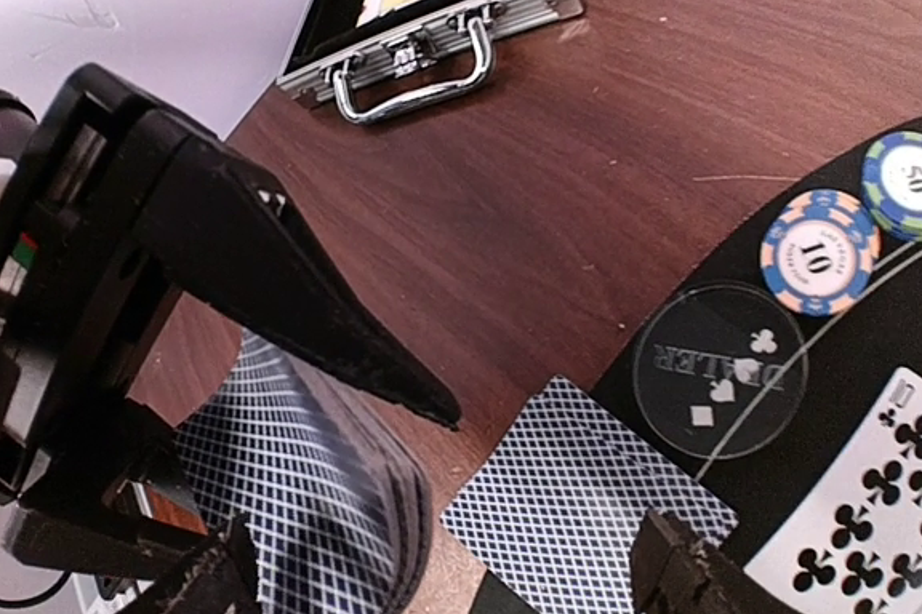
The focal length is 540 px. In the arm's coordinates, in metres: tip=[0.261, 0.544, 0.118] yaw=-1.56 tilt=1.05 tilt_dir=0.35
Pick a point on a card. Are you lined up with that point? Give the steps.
Card: pixel (857, 557)
Where the gripper would land, going straight down: (592, 545)
Gap right in the image ≈ 0.087 m
Gap up in the image ≈ -0.020 m
Image right, in the arm's axes = (cos(yaw), sin(yaw)) = (cos(-1.56), sin(-1.56)) = (0.011, -1.000)
Image up, in the arm's axes = (-sin(yaw), cos(yaw)) = (1.000, 0.011)
Move = gap right * image right + gap up * image up = 0.087 * (0.011, -1.000) + (-0.020) * (1.000, 0.011) = (-0.019, -0.087) m
Target = tip + move = (0.261, 0.544) + (-0.019, -0.087) = (0.242, 0.457) m
Length of the move = sqrt((-0.019)^2 + (-0.087)^2) = 0.089 m
Lined up (within 0.02 m)? 0.089 >= 0.02, so no
